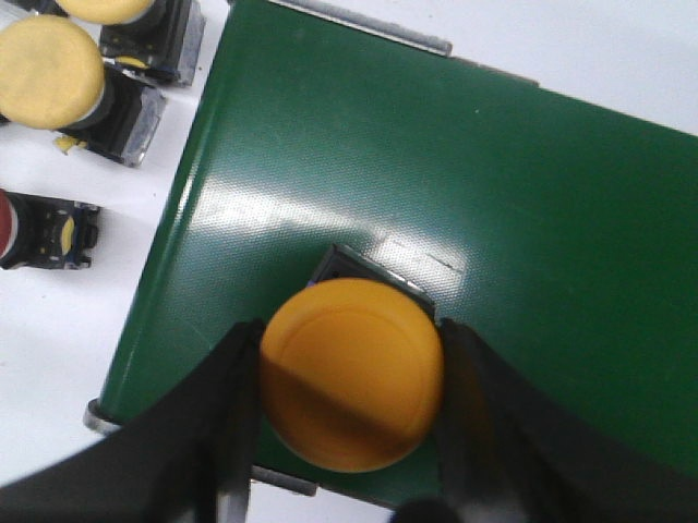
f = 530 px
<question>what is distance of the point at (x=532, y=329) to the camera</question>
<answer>18.0 centimetres</answer>
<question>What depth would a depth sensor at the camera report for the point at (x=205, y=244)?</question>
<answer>17.8 centimetres</answer>
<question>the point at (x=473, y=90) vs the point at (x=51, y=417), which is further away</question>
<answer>the point at (x=51, y=417)</answer>
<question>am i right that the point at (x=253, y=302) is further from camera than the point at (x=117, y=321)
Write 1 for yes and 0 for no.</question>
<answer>0</answer>
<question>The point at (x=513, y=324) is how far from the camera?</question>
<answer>18.0 centimetres</answer>
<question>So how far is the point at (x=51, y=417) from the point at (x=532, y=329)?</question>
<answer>20.9 centimetres</answer>
